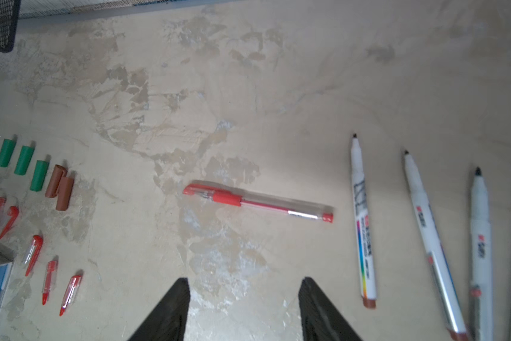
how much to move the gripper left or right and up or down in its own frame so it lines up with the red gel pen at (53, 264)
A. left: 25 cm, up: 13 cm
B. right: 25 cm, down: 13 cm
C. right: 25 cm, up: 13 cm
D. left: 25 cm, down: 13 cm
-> D
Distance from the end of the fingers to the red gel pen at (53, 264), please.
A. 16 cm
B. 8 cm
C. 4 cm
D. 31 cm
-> D
